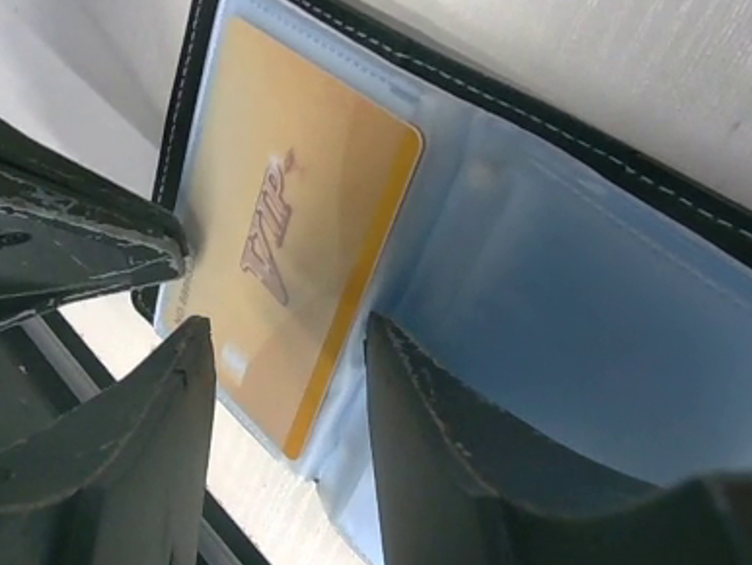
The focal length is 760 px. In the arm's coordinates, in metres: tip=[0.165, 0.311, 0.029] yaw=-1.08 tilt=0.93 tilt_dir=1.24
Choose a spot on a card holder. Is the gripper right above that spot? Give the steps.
Card holder: pixel (657, 328)
Going straight down, the gripper lands at: (326, 317)
Offset right in the picture ≈ 0.063 m
Offset up in the picture ≈ 0.013 m
Picture right, in the arm's axes = (cos(yaw), sin(yaw)) = (cos(-1.08), sin(-1.08)) = (0.471, -0.882)
Picture up, in the arm's axes = (-sin(yaw), cos(yaw)) = (0.882, 0.471)
Move = offset right * picture right + offset up * picture up = 0.063 * (0.471, -0.882) + 0.013 * (0.882, 0.471) = (0.041, -0.049) m
New position = tip + move = (0.165, 0.311) + (0.041, -0.049) = (0.206, 0.262) m
Distance to move = sqrt(0.041^2 + (-0.049)^2) = 0.064 m
Lined up (within 0.02 m)? 0.064 >= 0.02, so no
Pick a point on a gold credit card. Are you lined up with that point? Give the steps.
Gold credit card: pixel (302, 168)
Going straight down, the gripper lands at: (326, 317)
Offset right in the picture ≈ -0.007 m
Offset up in the picture ≈ 0.030 m
Picture right, in the arm's axes = (cos(yaw), sin(yaw)) = (cos(-1.08), sin(-1.08)) = (0.471, -0.882)
Picture up, in the arm's axes = (-sin(yaw), cos(yaw)) = (0.882, 0.471)
Move = offset right * picture right + offset up * picture up = -0.007 * (0.471, -0.882) + 0.030 * (0.882, 0.471) = (0.023, 0.020) m
New position = tip + move = (0.165, 0.311) + (0.023, 0.020) = (0.188, 0.331) m
Distance to move = sqrt(0.023^2 + 0.020^2) = 0.030 m
Lined up (within 0.02 m)? 0.030 >= 0.02, so no
